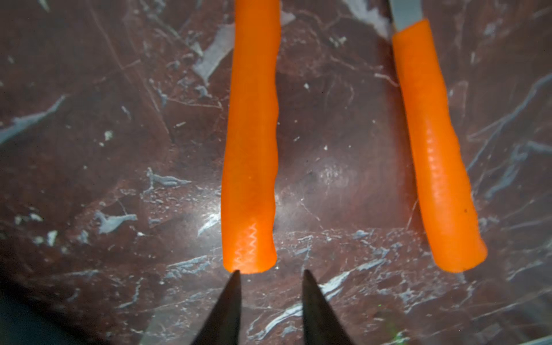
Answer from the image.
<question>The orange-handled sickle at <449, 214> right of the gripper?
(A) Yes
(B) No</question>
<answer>A</answer>
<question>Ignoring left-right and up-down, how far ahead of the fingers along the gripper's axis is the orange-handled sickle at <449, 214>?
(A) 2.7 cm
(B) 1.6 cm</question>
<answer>A</answer>
